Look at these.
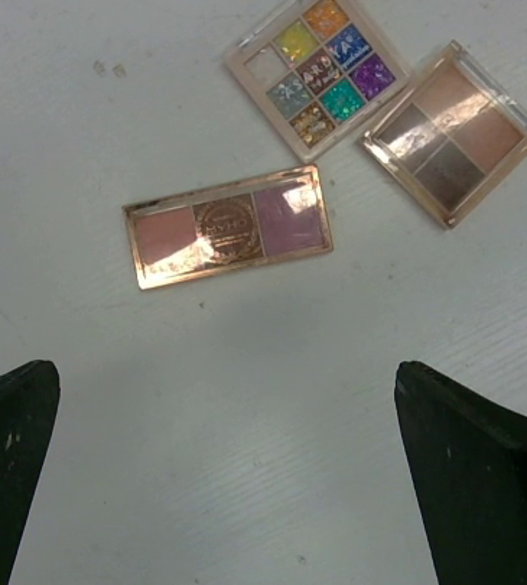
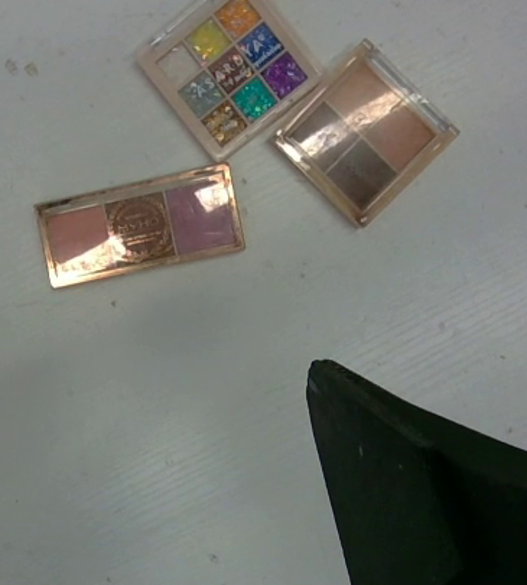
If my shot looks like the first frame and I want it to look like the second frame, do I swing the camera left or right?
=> right
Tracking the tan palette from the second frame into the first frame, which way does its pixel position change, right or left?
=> right
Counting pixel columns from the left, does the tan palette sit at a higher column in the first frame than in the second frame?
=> yes
